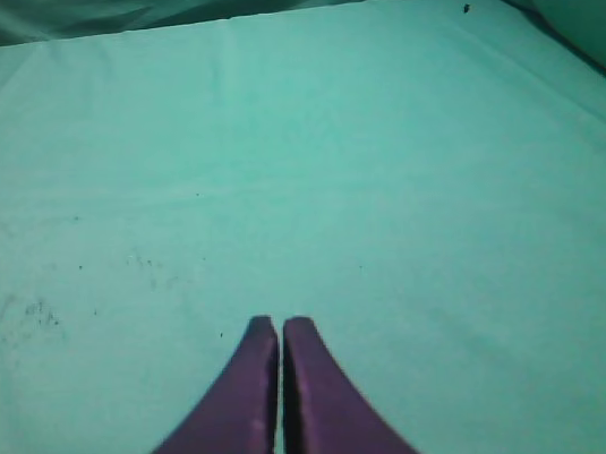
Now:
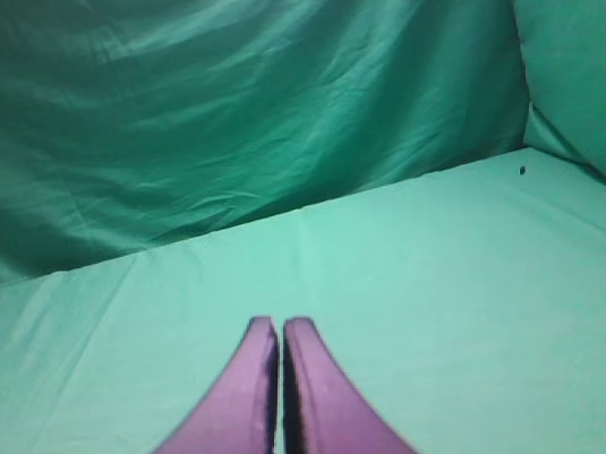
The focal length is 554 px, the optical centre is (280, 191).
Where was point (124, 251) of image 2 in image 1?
[22, 39]
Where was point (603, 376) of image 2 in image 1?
[506, 209]
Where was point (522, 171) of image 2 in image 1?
[466, 10]
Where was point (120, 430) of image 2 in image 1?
[3, 217]
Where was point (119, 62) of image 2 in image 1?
out of view
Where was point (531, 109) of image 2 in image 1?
out of view
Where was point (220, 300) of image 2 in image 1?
[127, 101]
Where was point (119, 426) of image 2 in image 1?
[2, 213]
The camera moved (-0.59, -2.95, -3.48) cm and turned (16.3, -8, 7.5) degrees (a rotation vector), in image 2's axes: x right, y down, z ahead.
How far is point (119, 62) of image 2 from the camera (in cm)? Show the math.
Match in image 1: out of view, so can't triangulate
Depth ≈ 68.4 cm
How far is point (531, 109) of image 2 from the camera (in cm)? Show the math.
Match in image 1: out of view, so can't triangulate
Depth ≈ 66.7 cm
